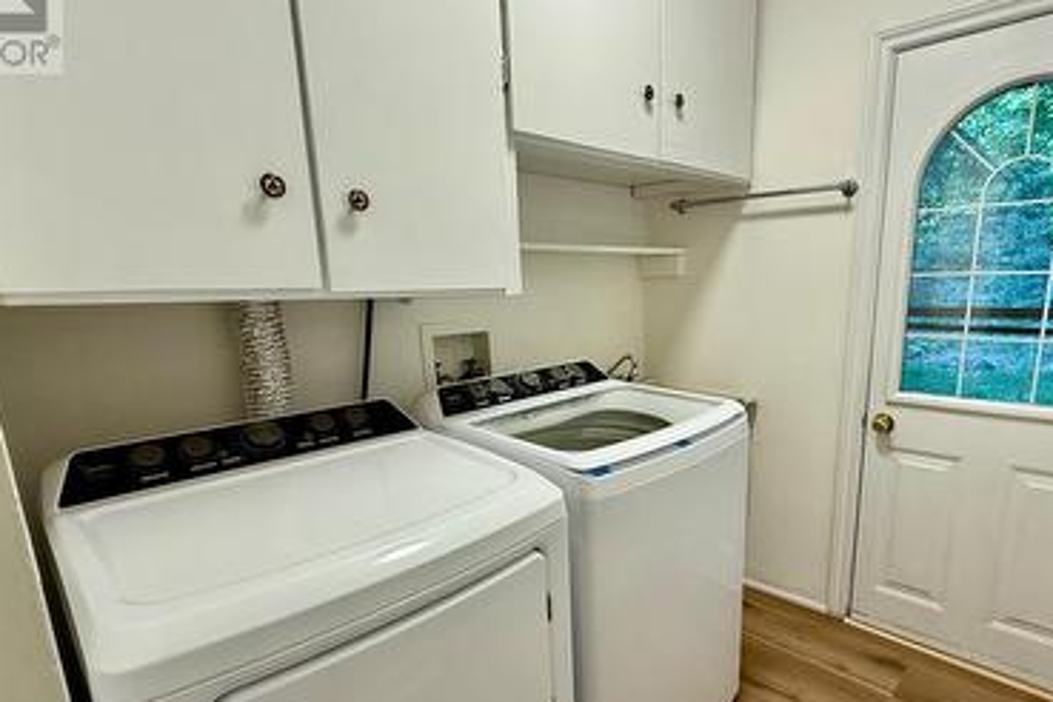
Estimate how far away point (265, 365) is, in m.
1.322
